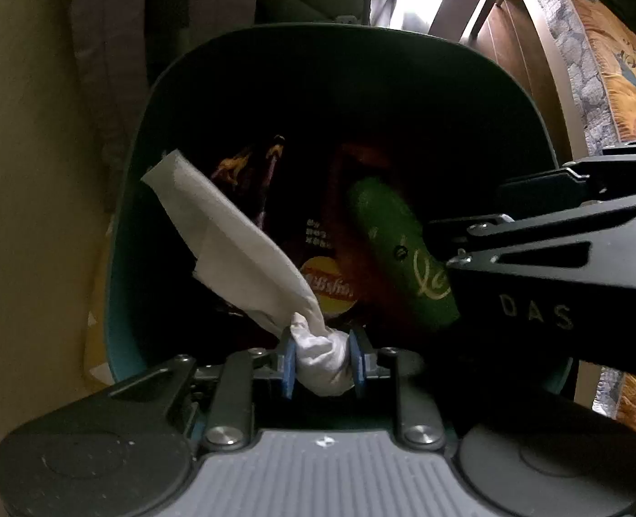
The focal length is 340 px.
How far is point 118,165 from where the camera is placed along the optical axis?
33.5 centimetres

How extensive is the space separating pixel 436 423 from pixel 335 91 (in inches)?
8.24

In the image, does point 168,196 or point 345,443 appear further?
point 168,196

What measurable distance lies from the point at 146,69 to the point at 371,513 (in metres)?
0.32

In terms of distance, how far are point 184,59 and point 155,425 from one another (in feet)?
0.60

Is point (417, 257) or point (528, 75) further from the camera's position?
point (528, 75)

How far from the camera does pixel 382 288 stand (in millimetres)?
261

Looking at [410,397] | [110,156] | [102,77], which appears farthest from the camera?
[110,156]

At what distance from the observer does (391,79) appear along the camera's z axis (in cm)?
19.7

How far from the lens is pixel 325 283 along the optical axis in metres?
0.27

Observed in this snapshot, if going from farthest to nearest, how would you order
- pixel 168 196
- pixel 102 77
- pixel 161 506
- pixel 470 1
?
pixel 470 1
pixel 102 77
pixel 168 196
pixel 161 506

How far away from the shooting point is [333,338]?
0.14 meters

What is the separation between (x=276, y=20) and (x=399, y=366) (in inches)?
11.06

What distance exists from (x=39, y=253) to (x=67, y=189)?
0.284ft

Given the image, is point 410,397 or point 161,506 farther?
point 410,397

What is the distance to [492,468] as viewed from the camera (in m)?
0.05

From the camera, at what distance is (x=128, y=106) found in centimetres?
26.3

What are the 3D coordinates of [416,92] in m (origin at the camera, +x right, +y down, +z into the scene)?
(0.066, -0.111, 0.203)

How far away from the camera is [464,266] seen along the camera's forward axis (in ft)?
0.29

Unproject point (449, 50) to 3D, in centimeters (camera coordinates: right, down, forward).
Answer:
(7.8, -12.4, 16.6)

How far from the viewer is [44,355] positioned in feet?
1.04

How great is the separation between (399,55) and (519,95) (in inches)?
3.04

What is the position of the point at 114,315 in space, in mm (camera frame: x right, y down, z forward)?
(-90, 25, 131)
